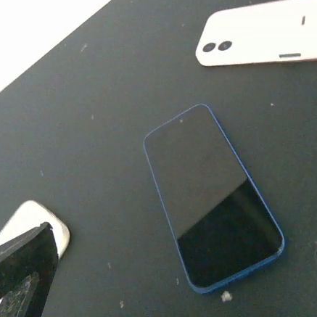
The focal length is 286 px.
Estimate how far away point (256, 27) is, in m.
0.284
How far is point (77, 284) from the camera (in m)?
0.231
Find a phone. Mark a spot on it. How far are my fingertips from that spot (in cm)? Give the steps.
Where the fingertips would meet: pixel (186, 243), depth ≈ 9.6 cm
Phone: pixel (212, 197), depth ≈ 21.8 cm
Ahead = object depth − fingertip depth = 21.8 − 9.6 = 12.2 cm
Right of the fingertips ≈ 2.1 cm
Down from the fingertips ≈ 0.7 cm
Distance = √(ahead² + right² + down²) = √(12.2² + 2.1² + 0.7²) = 12.4 cm
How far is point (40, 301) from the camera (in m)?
0.085
